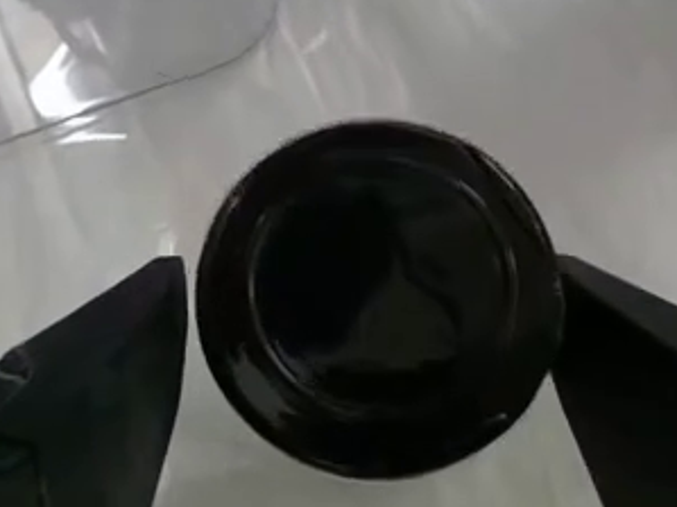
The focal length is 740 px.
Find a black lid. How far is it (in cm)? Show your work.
Location: (383, 295)
Endpoints: (198, 299), (560, 299)
Span in the image = 560 - 198 = 362 px
Actual span: about 4.3 cm
Depth = focal length * actual span / span in the image = 740 * 4.3 / 362 = 8.8 cm
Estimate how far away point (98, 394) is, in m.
0.071
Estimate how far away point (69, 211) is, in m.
0.209
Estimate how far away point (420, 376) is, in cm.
8.5
